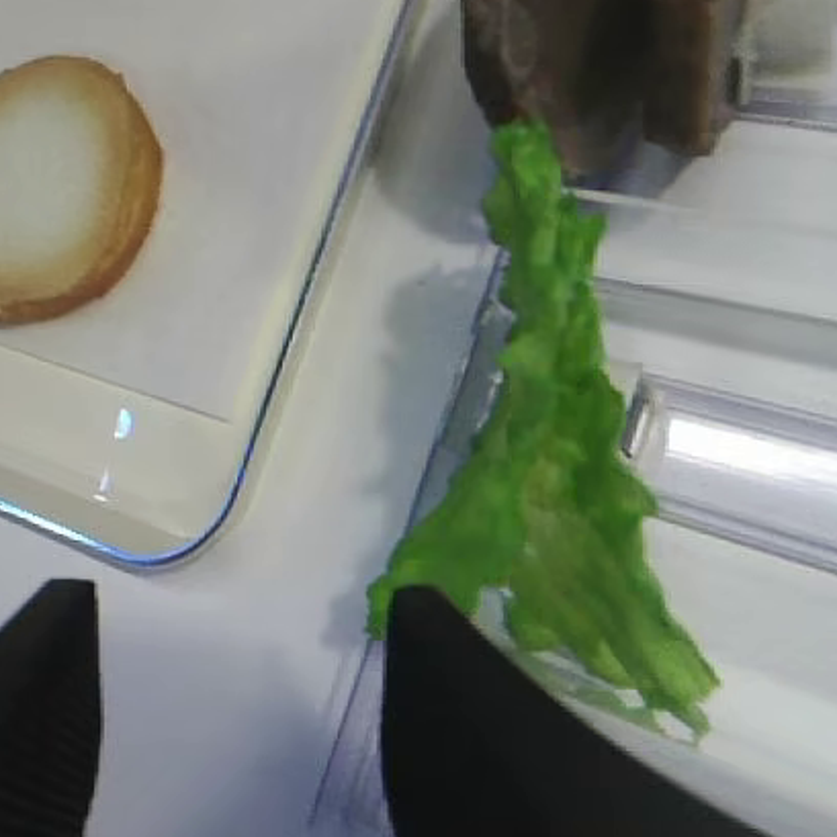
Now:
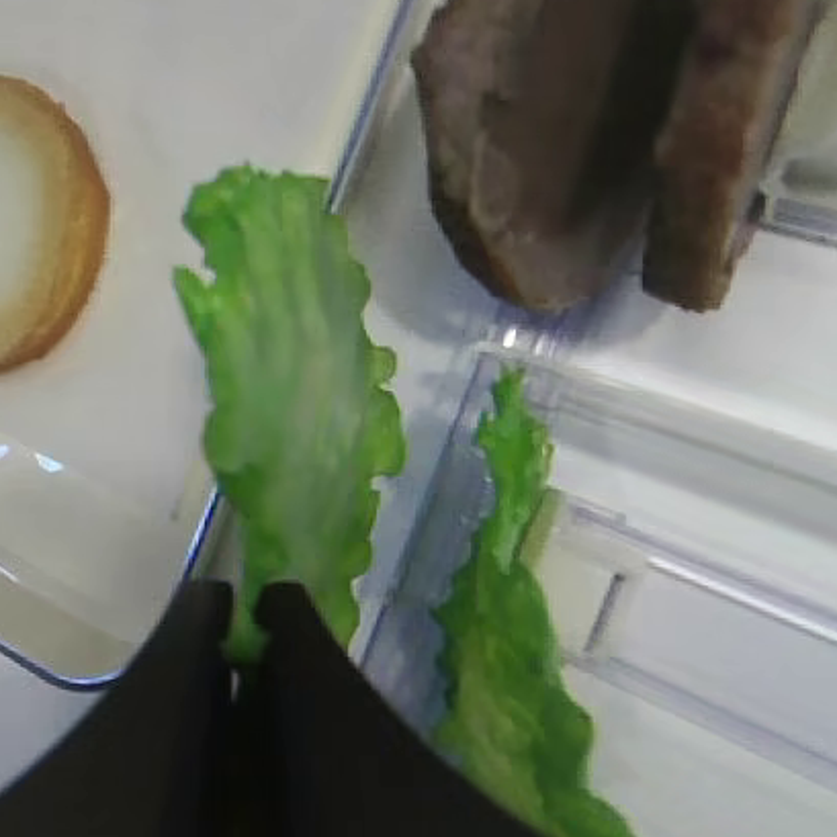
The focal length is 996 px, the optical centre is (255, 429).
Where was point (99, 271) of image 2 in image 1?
[154, 216]
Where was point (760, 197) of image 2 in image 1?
[736, 65]
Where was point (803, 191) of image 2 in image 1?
[769, 76]
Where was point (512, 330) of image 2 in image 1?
hidden
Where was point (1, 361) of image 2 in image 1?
[68, 293]
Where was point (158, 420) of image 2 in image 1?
[212, 337]
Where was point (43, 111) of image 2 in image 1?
[104, 79]
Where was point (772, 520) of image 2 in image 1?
[767, 358]
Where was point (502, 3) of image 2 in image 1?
out of view
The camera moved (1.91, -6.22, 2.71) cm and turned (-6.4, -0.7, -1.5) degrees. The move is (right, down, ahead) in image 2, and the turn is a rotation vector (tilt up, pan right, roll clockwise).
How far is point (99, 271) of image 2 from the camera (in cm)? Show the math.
In image 1: (154, 216)
Lens distortion: small
With the camera's turn undone = (154, 216) rotated by (6.4, 0.7, 1.5) degrees = (171, 94)
Parallax in y = 94 - 271 = -177 px
Pixels from centre = 94 - 429 = -335 px
Depth = (focal length * move down - pixels from centre * move ahead) / parallax = (996 * (-6.22) - (-335) * 2.71) / (-177) = (-6195.12 - (-907.85)) / (-177) = -5287.27 / (-177) = 29.9 cm
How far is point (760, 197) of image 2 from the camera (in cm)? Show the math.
In image 1: (736, 65)
Lens distortion: small
With the camera's turn undone = (736, 65) rotated by (6.4, 0.7, 1.5) degrees = (786, -56)
Parallax in y = -56 - 197 = -253 px
Pixels from centre = -56 - 429 = -485 px
Depth = (focal length * move down - pixels from centre * move ahead) / parallax = (996 * (-6.22) - (-485) * 2.71) / (-253) = (-6195.12 - (-1314.35)) / (-253) = -4880.77 / (-253) = 19.3 cm
